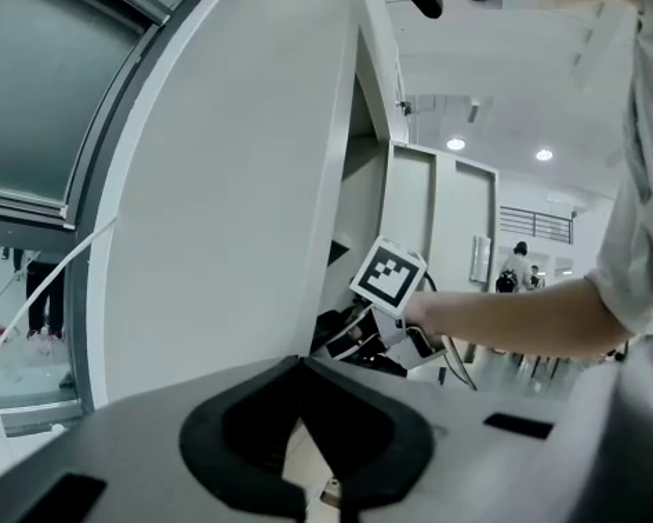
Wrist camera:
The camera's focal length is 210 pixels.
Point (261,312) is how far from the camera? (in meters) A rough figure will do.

Looks like 0.12 m.

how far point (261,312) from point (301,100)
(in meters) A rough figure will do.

Somewhere around 0.15 m.

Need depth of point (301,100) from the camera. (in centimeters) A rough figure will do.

The depth is 12 cm.

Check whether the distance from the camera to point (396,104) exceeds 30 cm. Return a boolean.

True

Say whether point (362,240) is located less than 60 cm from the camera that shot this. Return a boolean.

True

